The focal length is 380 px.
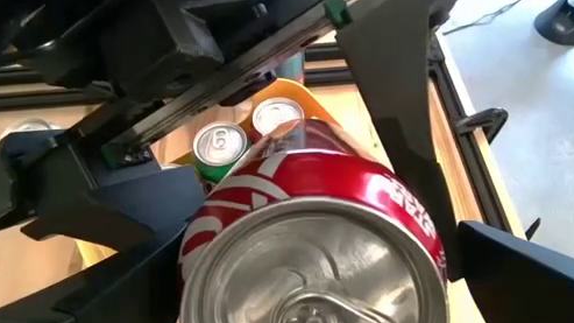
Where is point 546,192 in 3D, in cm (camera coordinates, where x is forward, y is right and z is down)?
(142.1, 100.3, 12.2)

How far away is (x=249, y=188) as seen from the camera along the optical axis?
0.085m

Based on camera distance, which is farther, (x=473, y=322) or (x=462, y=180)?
(x=462, y=180)

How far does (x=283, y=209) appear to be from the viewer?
0.078m

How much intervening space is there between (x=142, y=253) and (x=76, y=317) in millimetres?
25

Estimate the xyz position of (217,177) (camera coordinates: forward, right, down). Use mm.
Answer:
(391, -72, 17)

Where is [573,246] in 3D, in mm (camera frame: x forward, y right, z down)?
(1302, 1022, 304)

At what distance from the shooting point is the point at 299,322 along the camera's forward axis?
0.078 m

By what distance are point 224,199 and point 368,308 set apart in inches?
1.54

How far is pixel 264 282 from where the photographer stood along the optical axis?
0.080 metres

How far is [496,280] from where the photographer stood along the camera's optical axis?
86 mm

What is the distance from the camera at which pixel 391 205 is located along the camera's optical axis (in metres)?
0.082

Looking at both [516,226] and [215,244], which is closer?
[215,244]

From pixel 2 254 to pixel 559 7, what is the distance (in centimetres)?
240.2

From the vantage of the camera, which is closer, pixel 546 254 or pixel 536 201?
pixel 546 254

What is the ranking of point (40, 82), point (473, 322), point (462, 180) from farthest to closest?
point (40, 82) > point (462, 180) > point (473, 322)

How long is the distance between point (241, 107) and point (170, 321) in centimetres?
47.9

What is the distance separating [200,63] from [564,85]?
2.096 meters

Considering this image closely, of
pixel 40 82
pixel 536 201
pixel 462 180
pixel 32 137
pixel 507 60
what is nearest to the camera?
pixel 32 137

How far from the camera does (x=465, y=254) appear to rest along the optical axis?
0.101 m

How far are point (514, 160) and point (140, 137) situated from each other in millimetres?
1688

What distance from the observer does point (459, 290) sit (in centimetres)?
41.9

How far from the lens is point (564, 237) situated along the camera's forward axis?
4.339 ft
